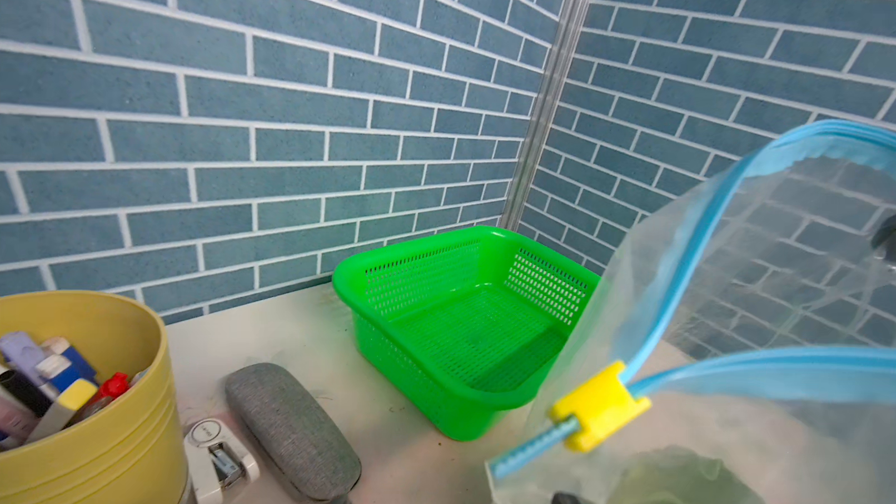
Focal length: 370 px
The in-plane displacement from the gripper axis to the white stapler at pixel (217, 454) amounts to 18.8 cm left and 15.8 cm down.
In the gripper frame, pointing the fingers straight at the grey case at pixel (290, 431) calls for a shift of 13.5 cm left and 15.5 cm down.
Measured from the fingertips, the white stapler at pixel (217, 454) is 28.7 cm away.
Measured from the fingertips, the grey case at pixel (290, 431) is 26.4 cm away.
